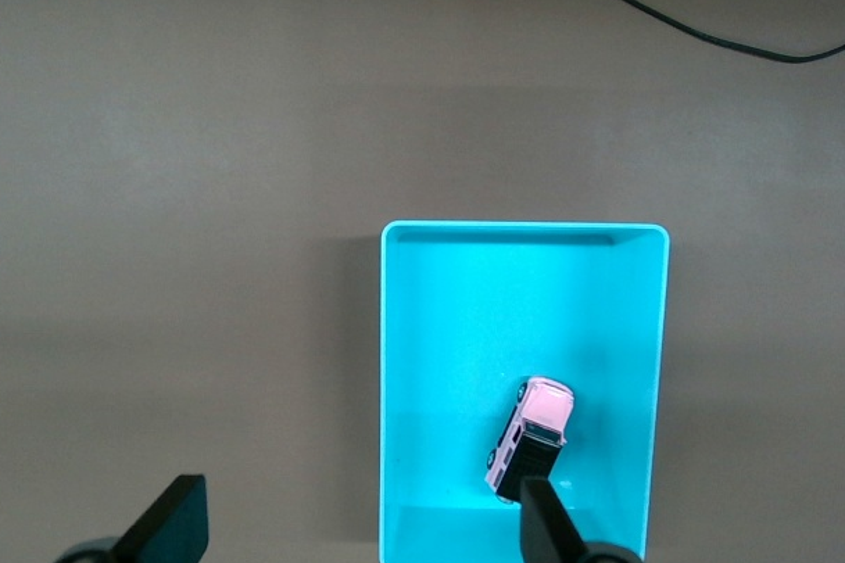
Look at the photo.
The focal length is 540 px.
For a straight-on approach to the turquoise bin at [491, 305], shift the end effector 10.6 cm right and 0.3 cm up.
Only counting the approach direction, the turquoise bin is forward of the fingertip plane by 39.7 cm.
